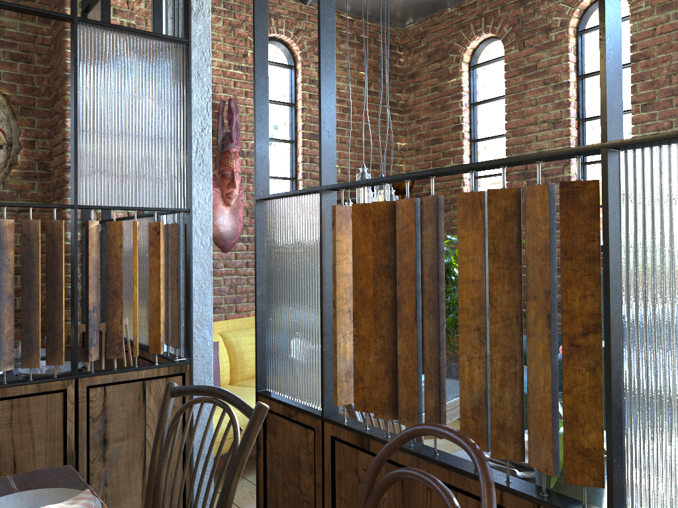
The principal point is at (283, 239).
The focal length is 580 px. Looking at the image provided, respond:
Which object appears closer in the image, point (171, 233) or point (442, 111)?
point (171, 233)

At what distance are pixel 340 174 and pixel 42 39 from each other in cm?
252

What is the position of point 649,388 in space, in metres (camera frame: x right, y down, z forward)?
(0.55, 0.23, 0.88)

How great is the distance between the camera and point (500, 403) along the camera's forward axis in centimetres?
108

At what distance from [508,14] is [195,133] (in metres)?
3.13

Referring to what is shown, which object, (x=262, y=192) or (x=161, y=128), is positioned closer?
(x=262, y=192)

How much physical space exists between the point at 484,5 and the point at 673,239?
4.37m

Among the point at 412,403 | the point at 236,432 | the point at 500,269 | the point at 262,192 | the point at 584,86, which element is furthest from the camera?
the point at 584,86

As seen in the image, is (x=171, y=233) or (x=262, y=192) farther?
(x=171, y=233)

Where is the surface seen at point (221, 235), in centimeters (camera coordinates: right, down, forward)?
(-46, -2, 430)

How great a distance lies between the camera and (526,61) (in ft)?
14.4

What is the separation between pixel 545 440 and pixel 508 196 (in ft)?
1.42

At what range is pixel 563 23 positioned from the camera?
13.5ft

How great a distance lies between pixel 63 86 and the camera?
340cm

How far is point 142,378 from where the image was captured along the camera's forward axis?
2158 mm

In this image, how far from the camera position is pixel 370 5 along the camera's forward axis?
4.94 meters

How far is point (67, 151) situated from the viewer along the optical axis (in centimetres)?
339

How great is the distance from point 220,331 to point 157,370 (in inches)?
74.9

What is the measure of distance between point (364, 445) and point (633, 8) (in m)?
3.68

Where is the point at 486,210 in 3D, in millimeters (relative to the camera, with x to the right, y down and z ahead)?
(389, -54, 1121)

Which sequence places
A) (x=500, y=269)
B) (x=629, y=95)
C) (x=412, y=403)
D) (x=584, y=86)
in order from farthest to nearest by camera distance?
(x=584, y=86) > (x=629, y=95) > (x=412, y=403) > (x=500, y=269)

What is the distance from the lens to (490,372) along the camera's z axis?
3.55 ft

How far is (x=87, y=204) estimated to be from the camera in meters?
2.08
